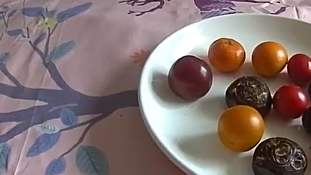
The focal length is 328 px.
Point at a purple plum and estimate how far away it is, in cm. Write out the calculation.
Location: (190, 77)
Edges: (170, 68), (210, 88)
Apparent size = sqrt((210 - 170)^2 + (88 - 68)^2) = 45 px
Actual size: about 4.1 cm
Depth = focal length * actual size / apparent size = 328 * 4.1 / 45 = 29.9 cm
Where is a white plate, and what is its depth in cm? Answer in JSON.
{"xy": [179, 130], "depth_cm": 27.4}
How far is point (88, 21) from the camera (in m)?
0.407
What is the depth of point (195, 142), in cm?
26.9
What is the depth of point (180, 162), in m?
0.221
